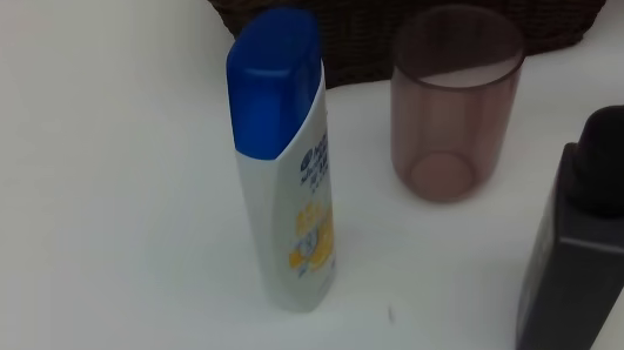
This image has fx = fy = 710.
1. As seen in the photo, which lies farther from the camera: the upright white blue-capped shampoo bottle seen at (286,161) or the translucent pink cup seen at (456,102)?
The translucent pink cup.
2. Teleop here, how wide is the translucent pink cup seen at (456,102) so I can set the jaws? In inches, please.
2.6 in.
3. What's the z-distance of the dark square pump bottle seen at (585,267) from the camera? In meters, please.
0.305 m.
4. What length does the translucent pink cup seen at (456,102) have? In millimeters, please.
116 mm.
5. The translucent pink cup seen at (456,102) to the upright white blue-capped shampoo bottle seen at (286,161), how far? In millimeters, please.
113 mm.
